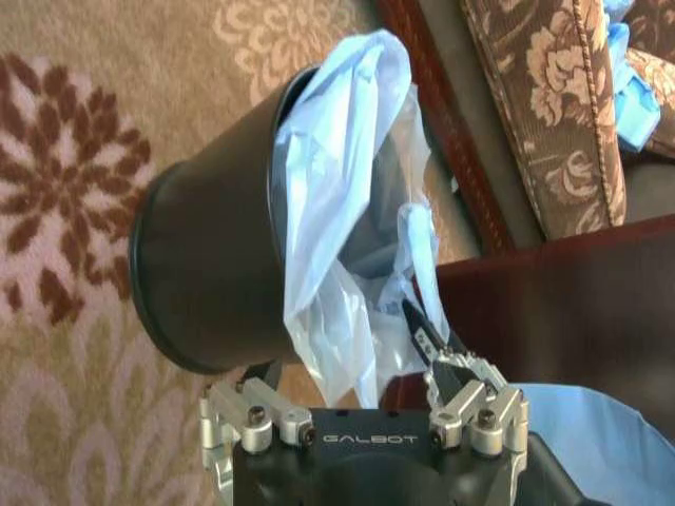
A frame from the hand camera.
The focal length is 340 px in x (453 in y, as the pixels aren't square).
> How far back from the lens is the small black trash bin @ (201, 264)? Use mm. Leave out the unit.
330
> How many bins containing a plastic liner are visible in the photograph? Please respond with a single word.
One
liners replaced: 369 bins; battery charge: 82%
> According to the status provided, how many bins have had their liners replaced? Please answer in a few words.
369 bins
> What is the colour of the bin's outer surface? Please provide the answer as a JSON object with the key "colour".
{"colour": "black"}
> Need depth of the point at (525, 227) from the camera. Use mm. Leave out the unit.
1115
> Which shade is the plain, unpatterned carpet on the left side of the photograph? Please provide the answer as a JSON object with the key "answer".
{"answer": "The carpet is not plain; it is beige with a brown and pale floral pattern."}
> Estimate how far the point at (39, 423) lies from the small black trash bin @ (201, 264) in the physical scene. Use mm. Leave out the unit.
197
